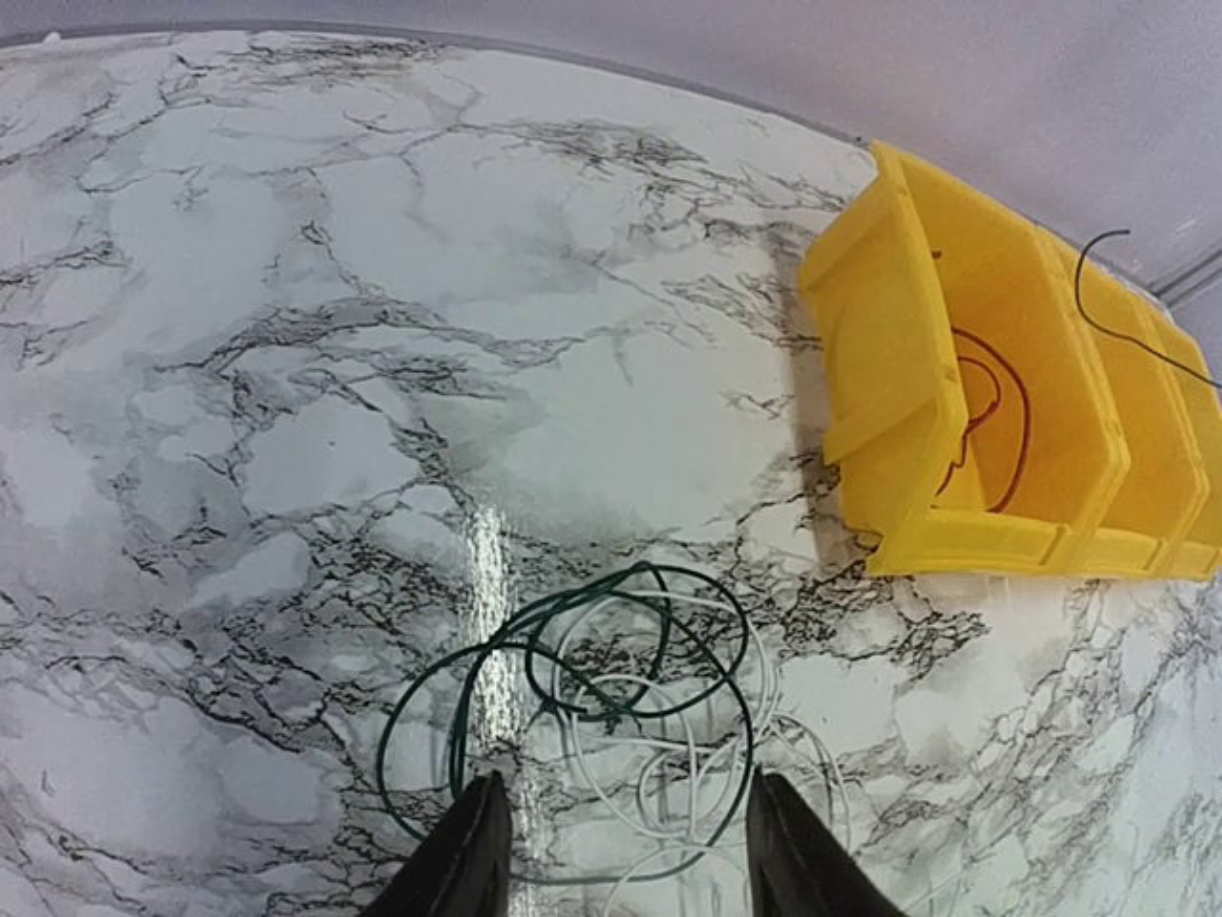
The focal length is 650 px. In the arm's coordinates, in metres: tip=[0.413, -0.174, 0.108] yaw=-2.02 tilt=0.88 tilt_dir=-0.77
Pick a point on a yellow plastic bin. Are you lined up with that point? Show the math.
Yellow plastic bin: at (927, 258)
Spot straight below the gripper: (511, 767)
Gap right in the picture: about 0.131 m
Gap up in the picture: about 0.171 m
Picture right, in the arm's axes = (cos(yaw), sin(yaw)) = (cos(-2.02), sin(-2.02)) = (-0.434, -0.901)
Picture up, in the arm's axes = (-sin(yaw), cos(yaw)) = (0.901, -0.434)
Move = gap right * picture right + gap up * picture up = 0.131 * (-0.434, -0.901) + 0.171 * (0.901, -0.434) = (0.097, -0.192) m
New position = tip + move = (0.413, -0.174) + (0.097, -0.192) = (0.510, -0.366) m
Length of the move = sqrt(0.097^2 + (-0.192)^2) = 0.215 m
Lined up (within 0.02 m)? 0.215 >= 0.02, so no
